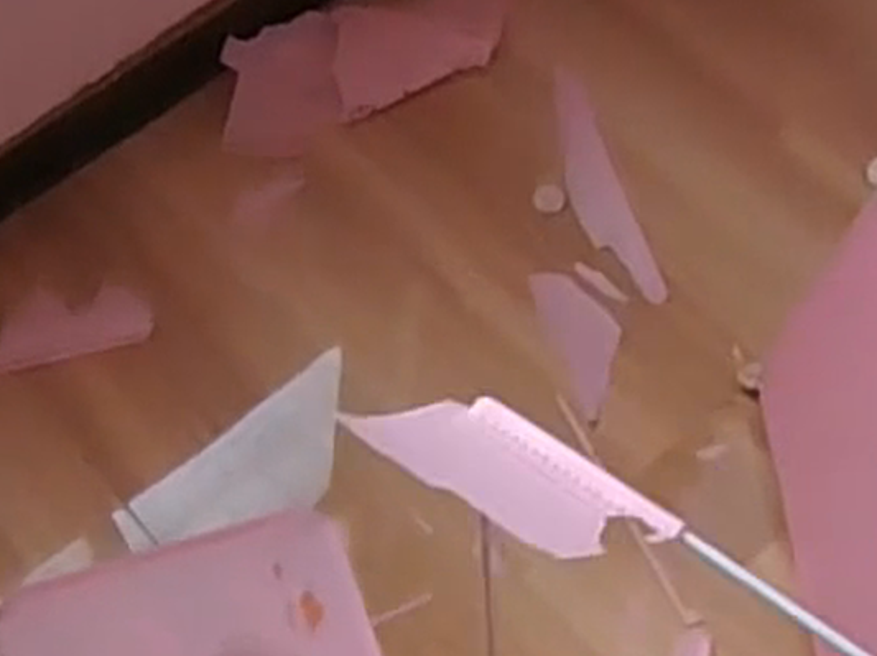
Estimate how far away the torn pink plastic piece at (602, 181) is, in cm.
146.3
